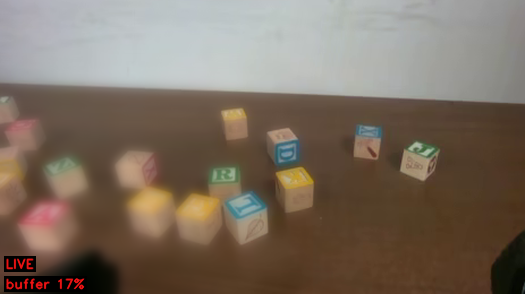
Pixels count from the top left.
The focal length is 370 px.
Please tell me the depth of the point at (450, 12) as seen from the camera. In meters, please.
0.538 meters

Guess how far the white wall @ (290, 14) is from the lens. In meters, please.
0.578 meters

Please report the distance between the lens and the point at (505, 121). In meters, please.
0.537 meters

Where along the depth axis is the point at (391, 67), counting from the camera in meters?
0.597 meters

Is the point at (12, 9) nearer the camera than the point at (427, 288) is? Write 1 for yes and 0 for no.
0

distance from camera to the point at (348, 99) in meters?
0.622 meters

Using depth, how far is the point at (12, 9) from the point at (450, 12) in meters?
0.721 meters

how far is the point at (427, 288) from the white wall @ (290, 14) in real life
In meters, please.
0.444 meters

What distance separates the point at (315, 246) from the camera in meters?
0.333 meters

